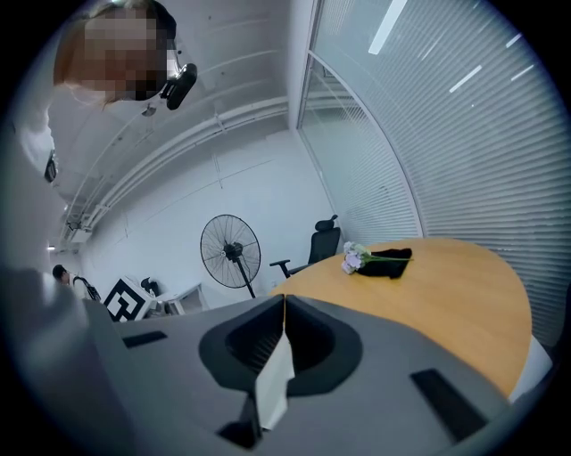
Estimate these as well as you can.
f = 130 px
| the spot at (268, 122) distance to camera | 2.01 m |
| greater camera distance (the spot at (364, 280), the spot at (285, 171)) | the spot at (285, 171) |
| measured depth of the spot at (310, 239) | 1.88 m |
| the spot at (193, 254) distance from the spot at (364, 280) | 2.23 m |
